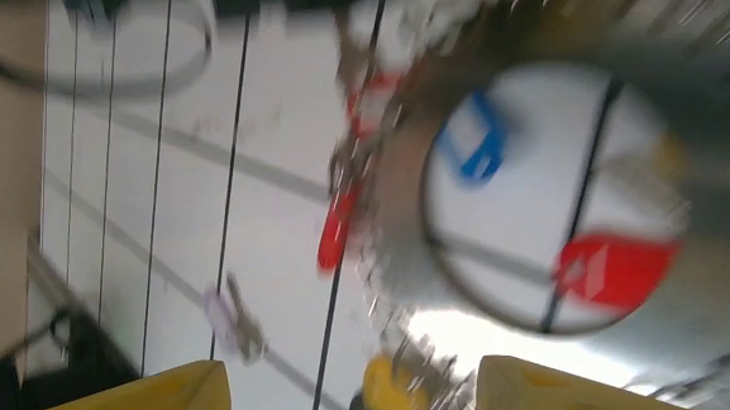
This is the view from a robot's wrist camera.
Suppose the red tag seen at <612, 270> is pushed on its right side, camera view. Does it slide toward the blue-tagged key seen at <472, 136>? yes
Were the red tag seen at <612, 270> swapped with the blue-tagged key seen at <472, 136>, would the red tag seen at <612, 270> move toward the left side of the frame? yes
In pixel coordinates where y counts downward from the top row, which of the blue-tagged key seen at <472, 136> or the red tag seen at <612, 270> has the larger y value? the red tag
